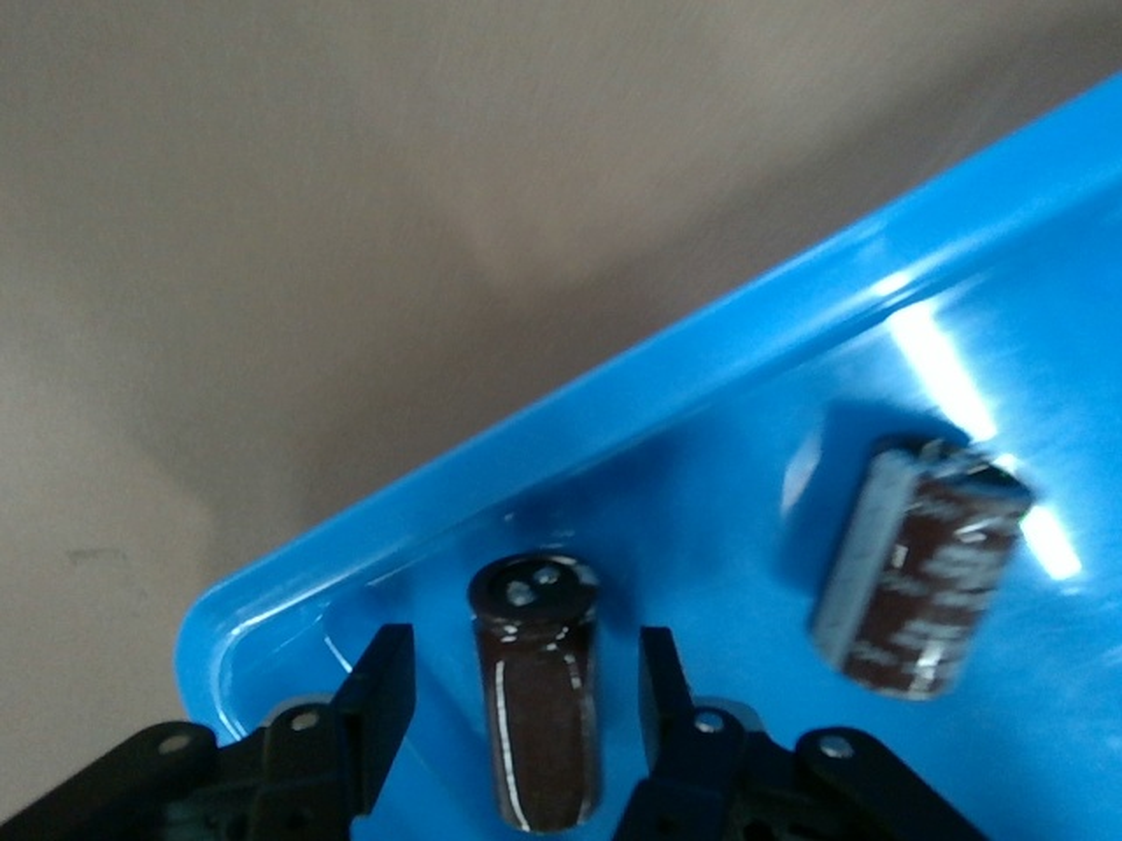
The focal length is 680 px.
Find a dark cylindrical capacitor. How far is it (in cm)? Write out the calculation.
Position in the image: (933, 530)
Opposite edges: (866, 684), (965, 448)
Size in pixels = sqrt((965 - 866)**2 + (684 - 448)**2) = 256 px
Physical size ~ 5.0 cm
Distance from the camera = focal length * physical size / size in pixels = 680 * 5.0 / 256 = 13.3 cm
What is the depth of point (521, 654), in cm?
14.0
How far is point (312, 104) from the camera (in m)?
0.141
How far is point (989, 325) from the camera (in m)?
0.128
